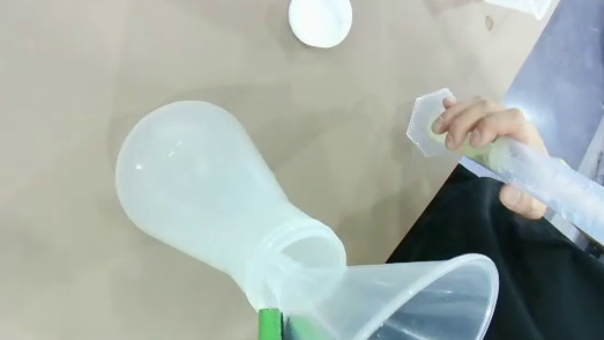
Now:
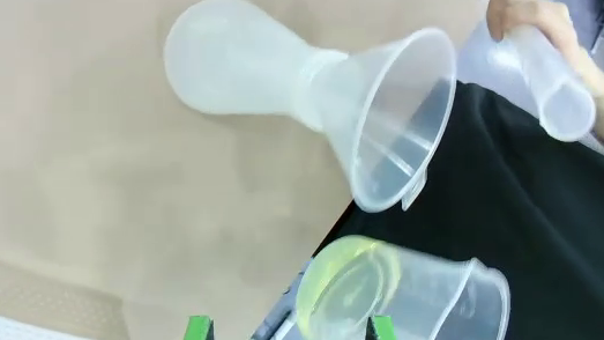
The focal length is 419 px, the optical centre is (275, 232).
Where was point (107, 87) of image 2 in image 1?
[51, 208]
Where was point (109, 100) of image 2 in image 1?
[53, 222]
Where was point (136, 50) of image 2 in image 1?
[83, 165]
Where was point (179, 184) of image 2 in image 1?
[140, 311]
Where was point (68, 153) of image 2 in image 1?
[12, 278]
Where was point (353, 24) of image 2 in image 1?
[351, 121]
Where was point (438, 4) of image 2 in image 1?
[452, 88]
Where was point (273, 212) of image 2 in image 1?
[251, 334]
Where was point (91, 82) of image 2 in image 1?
[32, 202]
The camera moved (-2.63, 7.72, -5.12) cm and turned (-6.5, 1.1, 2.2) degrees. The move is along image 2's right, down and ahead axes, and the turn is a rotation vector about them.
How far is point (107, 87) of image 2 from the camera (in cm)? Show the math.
Match in image 1: (51, 208)
Lens distortion: too large to triangulate
Estimated depth ~ 30.8 cm
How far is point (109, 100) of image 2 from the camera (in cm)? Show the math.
Match in image 1: (53, 222)
Lens distortion: too large to triangulate
Estimated depth ~ 31.4 cm
